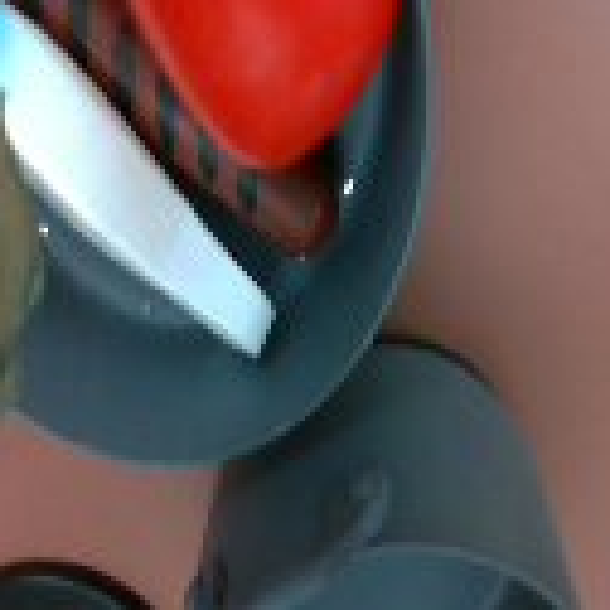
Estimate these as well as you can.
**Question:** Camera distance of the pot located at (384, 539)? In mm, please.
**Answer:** around 129 millimetres

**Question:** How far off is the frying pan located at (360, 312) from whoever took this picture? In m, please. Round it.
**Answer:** around 0.14 metres

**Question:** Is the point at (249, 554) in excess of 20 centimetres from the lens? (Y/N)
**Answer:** N

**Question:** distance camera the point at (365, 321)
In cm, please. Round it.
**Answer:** around 13 centimetres

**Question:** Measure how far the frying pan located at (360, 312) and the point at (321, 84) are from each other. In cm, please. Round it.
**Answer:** around 4 centimetres

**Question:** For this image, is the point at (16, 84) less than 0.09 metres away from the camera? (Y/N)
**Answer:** N

